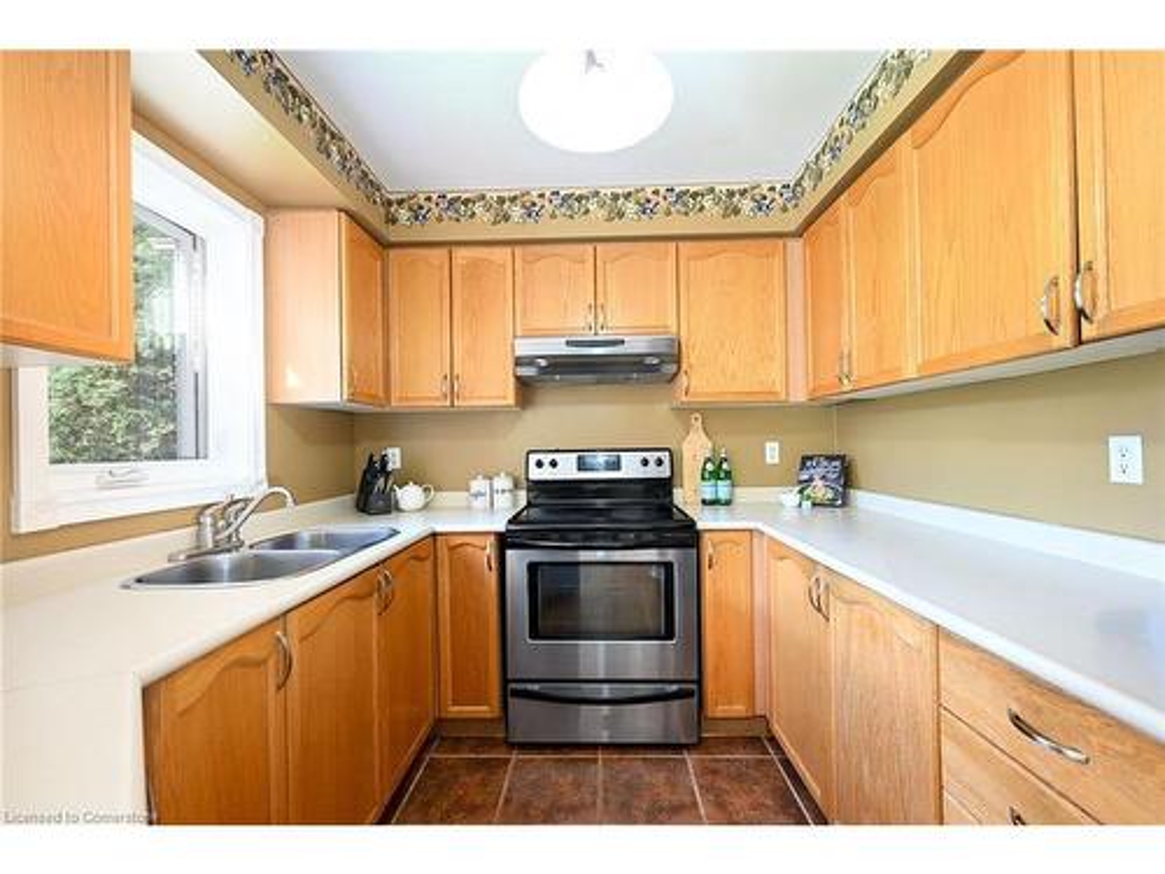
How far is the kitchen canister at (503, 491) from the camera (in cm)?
255.3
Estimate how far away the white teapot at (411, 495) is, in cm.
245.9
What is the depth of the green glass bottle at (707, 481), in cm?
251.2
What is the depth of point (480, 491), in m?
2.539
